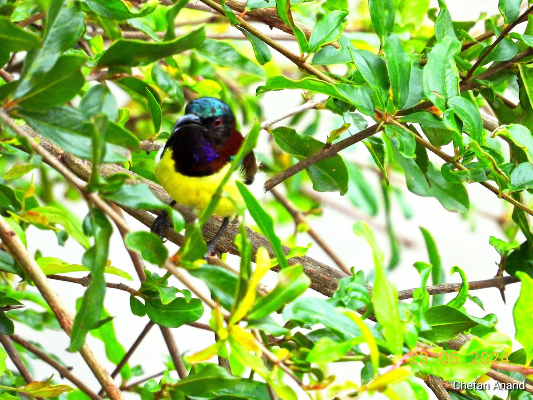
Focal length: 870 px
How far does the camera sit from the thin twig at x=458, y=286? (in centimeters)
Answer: About 38.5 cm from the camera.
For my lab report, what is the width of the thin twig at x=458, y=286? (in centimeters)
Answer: Close to 0.4 cm.
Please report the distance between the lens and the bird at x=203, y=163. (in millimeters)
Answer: Roughly 426 mm from the viewpoint.
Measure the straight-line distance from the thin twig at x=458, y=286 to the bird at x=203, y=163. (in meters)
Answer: The distance is about 0.134 m.
